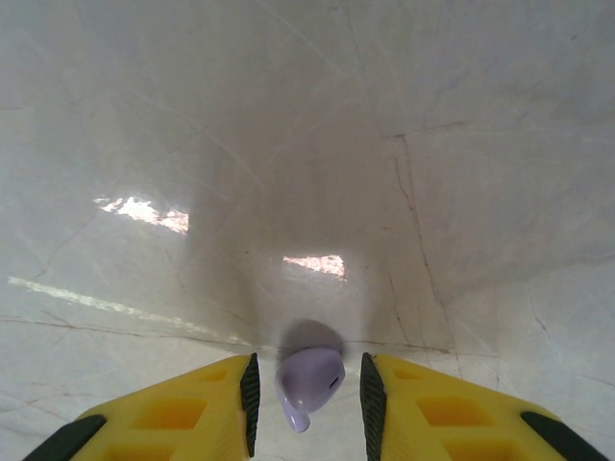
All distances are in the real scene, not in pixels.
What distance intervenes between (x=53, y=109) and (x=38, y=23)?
14mm

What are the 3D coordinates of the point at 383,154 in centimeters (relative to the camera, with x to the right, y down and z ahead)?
(1.5, -1.5, 7.0)

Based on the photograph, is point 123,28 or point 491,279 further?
point 491,279

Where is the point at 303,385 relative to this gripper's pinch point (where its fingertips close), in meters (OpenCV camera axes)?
(-0.001, 0.002, -0.002)

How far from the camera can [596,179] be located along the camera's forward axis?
0.234 feet

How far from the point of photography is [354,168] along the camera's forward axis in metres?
0.07

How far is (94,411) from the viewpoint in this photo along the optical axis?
0.213 feet

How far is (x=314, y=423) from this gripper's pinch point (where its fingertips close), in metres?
0.03

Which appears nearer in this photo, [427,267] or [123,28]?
[123,28]

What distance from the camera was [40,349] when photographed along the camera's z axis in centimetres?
10.1

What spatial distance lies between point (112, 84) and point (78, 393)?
9.2cm

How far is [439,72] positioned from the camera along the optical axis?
63mm

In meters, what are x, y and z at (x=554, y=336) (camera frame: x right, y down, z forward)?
(0.062, 0.026, 0.092)

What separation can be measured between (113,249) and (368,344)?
0.07 m

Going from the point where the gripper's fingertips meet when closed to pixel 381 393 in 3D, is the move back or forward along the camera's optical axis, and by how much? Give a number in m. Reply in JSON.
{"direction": "back", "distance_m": 0.020}

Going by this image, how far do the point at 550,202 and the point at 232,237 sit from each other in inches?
2.56

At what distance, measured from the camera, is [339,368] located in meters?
0.10

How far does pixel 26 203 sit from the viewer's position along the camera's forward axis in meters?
0.08

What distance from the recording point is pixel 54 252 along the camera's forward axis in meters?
0.08

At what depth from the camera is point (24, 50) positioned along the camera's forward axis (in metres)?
0.06

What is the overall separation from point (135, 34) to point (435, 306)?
82mm

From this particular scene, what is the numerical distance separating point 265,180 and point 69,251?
0.05 meters

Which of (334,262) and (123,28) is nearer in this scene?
(123,28)

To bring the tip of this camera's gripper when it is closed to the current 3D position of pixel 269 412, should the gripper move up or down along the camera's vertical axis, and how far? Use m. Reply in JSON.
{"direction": "down", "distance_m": 0.018}

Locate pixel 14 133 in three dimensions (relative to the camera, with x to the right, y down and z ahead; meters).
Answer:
(-0.054, -0.019, 0.071)
